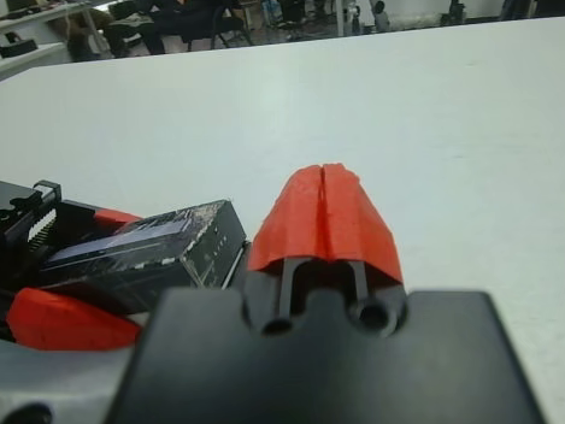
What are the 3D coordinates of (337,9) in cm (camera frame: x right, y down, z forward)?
(45.5, -166.6, 289.6)

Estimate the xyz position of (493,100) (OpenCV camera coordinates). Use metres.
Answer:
(0.195, -0.103, 0.314)

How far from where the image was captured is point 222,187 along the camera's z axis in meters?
0.28

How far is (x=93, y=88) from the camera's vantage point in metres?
0.60

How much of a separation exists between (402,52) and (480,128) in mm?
253

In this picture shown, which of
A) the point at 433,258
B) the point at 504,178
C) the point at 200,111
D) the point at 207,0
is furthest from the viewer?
the point at 207,0

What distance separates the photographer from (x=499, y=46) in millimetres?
431

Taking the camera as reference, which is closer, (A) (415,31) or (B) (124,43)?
(A) (415,31)

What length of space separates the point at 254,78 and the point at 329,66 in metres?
0.10

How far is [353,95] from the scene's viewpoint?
38.3 centimetres

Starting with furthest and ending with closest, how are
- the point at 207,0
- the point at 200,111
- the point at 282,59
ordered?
the point at 207,0 > the point at 282,59 > the point at 200,111

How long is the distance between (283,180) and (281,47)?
0.43 meters

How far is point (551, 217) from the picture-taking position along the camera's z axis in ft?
0.61

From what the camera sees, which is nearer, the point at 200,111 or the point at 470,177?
the point at 470,177

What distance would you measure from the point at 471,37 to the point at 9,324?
0.58m

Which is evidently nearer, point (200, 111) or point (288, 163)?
point (288, 163)

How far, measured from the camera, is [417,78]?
0.39 metres

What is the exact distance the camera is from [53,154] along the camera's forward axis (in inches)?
15.70

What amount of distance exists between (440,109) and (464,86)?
6.3cm

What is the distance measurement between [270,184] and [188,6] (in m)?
2.87

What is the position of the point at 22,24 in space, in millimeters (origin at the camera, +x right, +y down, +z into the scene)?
(-1574, -1139, 2308)

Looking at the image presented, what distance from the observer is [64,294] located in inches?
6.74

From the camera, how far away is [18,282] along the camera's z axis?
18.0 cm
